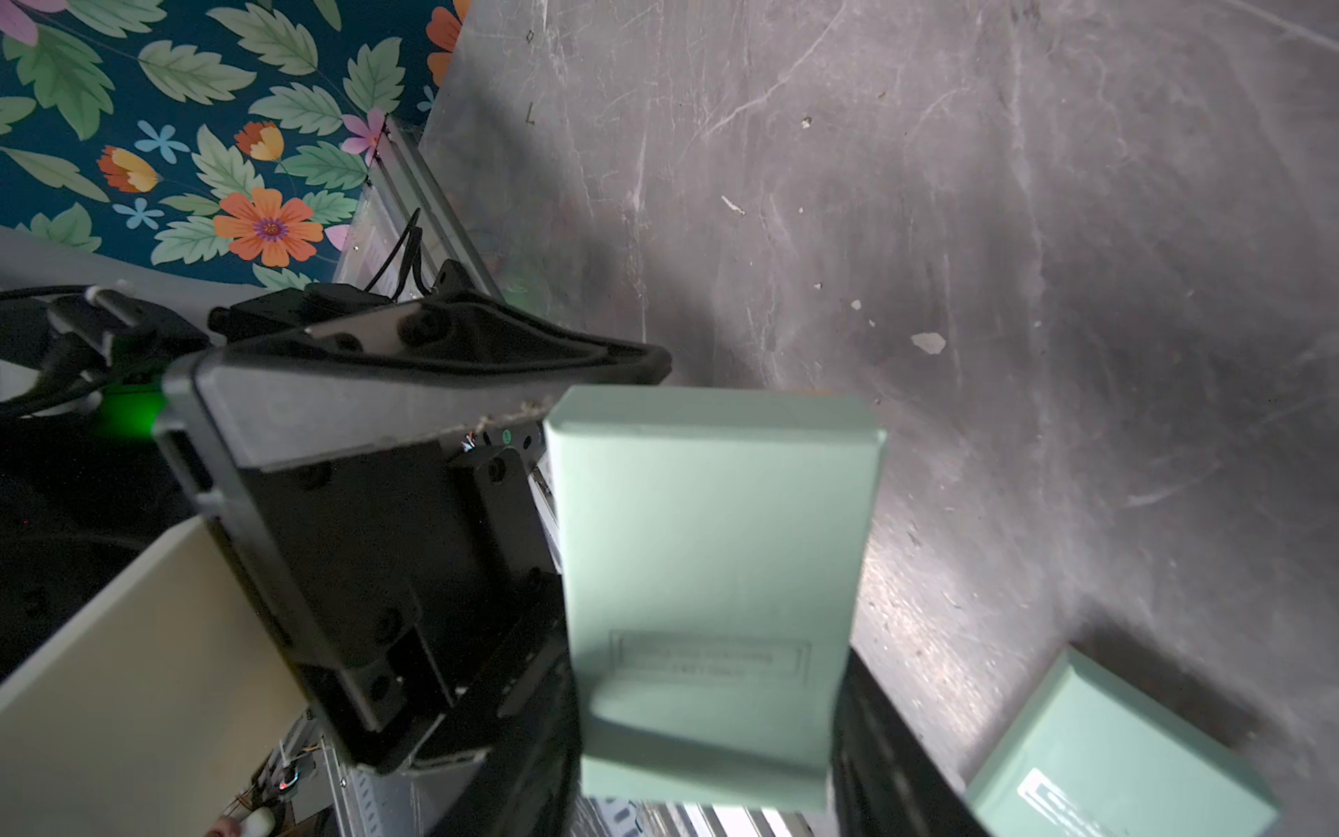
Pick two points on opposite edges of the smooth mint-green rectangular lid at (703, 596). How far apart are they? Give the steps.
True size ≈ 5.2 cm
Endpoints: (564, 587), (854, 606)
Size in the image = √((854 - 564)² + (606 - 587)²) = 291 px
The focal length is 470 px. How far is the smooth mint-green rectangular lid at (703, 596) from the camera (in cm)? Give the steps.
Depth = focal length × true size / size in the image = 470 × 5.2 / 291 = 8.4 cm
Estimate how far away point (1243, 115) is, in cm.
15.0
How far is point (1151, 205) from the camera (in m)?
0.162
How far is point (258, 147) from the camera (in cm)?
46.2
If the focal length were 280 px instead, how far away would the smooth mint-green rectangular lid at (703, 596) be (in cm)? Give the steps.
Depth = focal length × true size / size in the image = 280 × 5.2 / 291 = 5.0 cm
